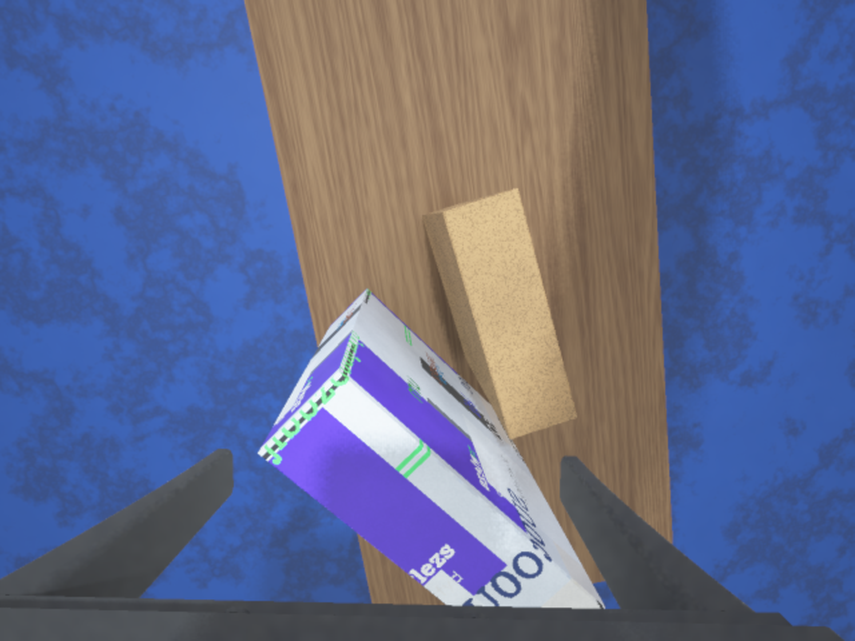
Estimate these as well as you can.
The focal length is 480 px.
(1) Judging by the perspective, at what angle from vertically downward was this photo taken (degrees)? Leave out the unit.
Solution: 13
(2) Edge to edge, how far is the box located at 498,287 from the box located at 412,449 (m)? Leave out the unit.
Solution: 0.013
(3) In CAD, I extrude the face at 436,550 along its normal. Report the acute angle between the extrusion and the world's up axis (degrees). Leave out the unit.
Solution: 0
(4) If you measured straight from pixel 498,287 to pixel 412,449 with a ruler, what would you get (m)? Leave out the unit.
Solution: 0.088
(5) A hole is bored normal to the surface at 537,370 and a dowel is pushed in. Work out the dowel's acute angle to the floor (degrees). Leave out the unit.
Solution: 90
